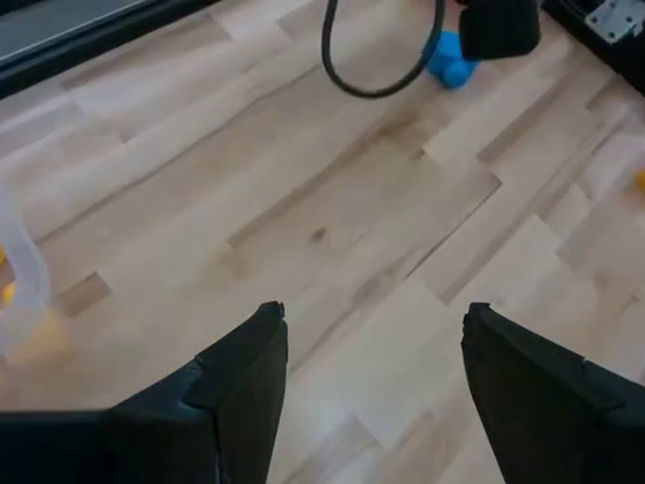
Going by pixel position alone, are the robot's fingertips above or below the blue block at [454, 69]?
below
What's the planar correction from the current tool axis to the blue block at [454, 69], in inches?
right: 4.7 in / up: 3.0 in
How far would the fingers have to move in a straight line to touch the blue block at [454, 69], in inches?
17.6 in
